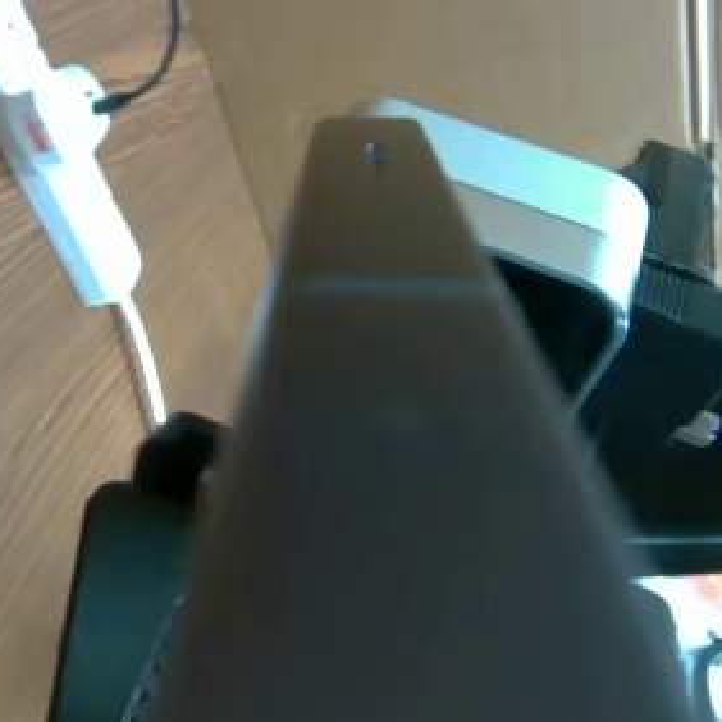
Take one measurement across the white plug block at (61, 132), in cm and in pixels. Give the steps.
Actual size ~ 6.3 cm
Opposite edges: (9, 162), (96, 113)
Apparent size = sqrt((96 - 9)**2 + (162 - 113)**2) = 100 px
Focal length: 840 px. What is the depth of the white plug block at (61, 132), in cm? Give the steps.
Depth = focal length * actual size / apparent size = 840 * 6.3 / 100 = 52.9 cm
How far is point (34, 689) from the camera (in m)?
0.505
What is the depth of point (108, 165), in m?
0.634
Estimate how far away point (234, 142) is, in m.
0.854
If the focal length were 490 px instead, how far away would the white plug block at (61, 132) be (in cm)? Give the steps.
Depth = focal length * actual size / apparent size = 490 * 6.3 / 100 = 30.9 cm
